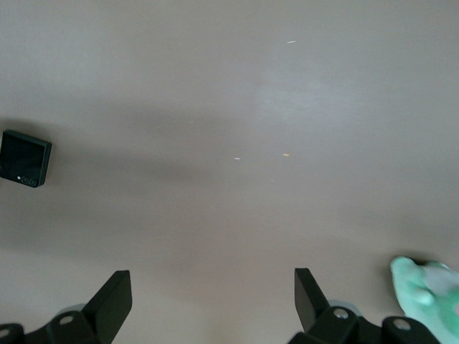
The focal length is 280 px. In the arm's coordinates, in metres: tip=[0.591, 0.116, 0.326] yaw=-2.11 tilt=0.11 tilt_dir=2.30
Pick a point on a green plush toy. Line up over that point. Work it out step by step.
Green plush toy: at (427, 286)
Where the gripper would land: (229, 167)
Offset right in the image ≈ 0.311 m
Offset up in the image ≈ -0.175 m
Image right, in the arm's axes = (cos(yaw), sin(yaw)) = (cos(-2.11), sin(-2.11)) = (-0.513, -0.858)
Image up, in the arm's axes = (-sin(yaw), cos(yaw)) = (0.858, -0.513)
Move = offset right × image right + offset up × image up = 0.311 × (-0.513, -0.858) + (-0.175) × (0.858, -0.513) = (-0.310, -0.177) m
Target = tip + move = (0.591, 0.116) + (-0.310, -0.177) = (0.281, -0.061) m
Length of the move = √((-0.310)² + (-0.177)²) = 0.357 m
Lined up to begin with (within 0.02 m)? 0.357 ≥ 0.02, so no
